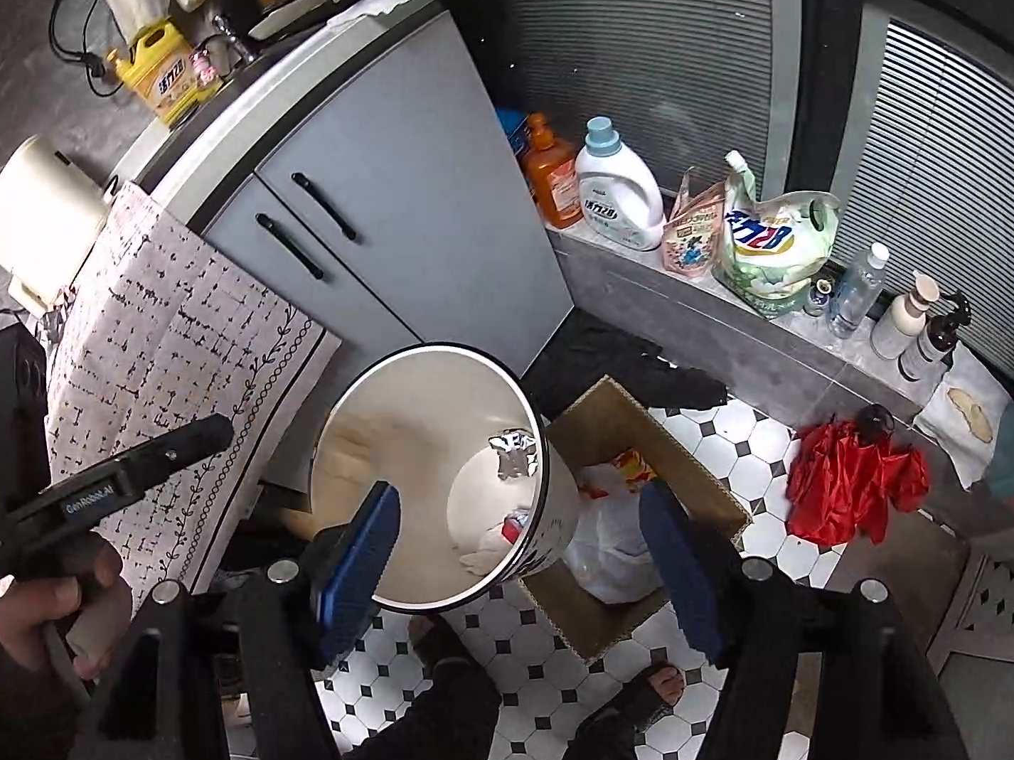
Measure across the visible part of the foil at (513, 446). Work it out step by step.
Physical size: about 6.3 cm
Edges: (509, 428), (520, 477)
Size in pixels = sqrt((520 - 509)^2 + (477 - 428)^2) = 50 px
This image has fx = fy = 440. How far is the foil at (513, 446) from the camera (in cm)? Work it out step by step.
Depth = focal length * physical size / size in pixels = 440 * 6.3 / 50 = 55.4 cm
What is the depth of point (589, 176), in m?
0.67
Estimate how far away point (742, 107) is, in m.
0.47
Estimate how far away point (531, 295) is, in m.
0.91
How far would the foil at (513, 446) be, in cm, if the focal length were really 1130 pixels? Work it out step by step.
Depth = focal length * physical size / size in pixels = 1130 * 6.3 / 50 = 142.4 cm
